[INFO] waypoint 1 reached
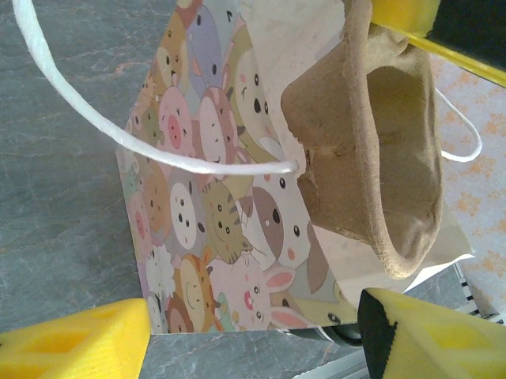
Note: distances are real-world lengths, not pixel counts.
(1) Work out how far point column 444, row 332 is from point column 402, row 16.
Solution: Roughly 3.3 inches.
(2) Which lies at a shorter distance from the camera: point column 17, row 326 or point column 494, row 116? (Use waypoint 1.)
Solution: That would be point column 17, row 326.
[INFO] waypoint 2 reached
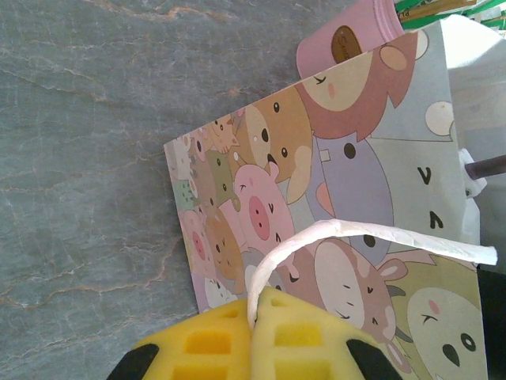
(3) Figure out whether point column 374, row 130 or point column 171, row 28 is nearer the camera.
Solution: Point column 374, row 130 is closer to the camera.
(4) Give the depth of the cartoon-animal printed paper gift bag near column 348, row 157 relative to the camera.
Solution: Roughly 5.0 inches.
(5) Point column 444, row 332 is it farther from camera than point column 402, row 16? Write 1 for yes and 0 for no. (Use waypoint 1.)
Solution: 0
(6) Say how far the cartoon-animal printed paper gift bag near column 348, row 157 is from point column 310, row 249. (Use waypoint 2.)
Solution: I get 2.0 inches.
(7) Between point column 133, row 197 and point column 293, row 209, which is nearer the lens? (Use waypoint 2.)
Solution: Point column 293, row 209 is closer to the camera.
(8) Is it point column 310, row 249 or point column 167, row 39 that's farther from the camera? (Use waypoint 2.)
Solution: The farther one is point column 167, row 39.
